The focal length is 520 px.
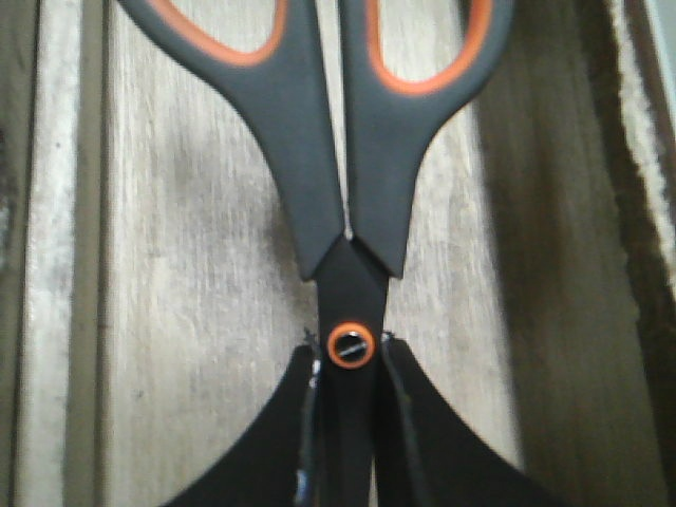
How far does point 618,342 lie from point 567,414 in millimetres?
47

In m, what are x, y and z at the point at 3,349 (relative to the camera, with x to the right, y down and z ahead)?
(-0.068, 0.022, 0.105)

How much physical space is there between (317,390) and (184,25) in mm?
73

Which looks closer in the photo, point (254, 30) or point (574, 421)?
point (574, 421)

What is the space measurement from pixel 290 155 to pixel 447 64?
13.2 centimetres

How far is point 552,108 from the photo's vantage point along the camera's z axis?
0.535ft

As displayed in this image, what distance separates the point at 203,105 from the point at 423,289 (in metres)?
0.103

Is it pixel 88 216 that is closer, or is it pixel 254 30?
pixel 88 216

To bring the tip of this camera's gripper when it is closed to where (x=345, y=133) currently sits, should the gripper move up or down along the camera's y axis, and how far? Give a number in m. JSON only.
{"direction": "up", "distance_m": 0.054}

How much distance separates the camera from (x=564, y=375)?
0.578 feet

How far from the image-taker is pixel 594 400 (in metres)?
0.162

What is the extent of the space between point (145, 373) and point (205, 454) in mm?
31

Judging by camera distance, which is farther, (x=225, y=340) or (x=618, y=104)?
(x=225, y=340)

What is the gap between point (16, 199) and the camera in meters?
0.114

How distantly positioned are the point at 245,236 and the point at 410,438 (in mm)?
114

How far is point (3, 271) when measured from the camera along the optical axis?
0.108m

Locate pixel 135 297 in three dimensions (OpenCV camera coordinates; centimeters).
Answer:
(-6.3, 1.7, 15.9)

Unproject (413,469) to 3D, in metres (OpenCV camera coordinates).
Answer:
(0.010, 0.030, 0.070)

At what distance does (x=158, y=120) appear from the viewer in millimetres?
175

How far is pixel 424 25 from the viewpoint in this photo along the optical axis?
0.697 ft

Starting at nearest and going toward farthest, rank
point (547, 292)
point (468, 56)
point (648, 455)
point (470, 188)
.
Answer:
1. point (468, 56)
2. point (648, 455)
3. point (547, 292)
4. point (470, 188)

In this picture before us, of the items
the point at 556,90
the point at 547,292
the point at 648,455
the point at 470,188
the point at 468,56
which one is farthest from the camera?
the point at 470,188

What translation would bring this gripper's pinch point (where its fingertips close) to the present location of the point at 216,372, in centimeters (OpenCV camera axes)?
(-4.1, 0.9, 4.7)

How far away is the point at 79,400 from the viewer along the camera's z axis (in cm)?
12.7

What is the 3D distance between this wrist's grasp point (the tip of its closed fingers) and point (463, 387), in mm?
83

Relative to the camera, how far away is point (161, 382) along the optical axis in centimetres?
15.6

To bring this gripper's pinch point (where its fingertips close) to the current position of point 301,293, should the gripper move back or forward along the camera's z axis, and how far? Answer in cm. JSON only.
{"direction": "forward", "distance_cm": 6.0}
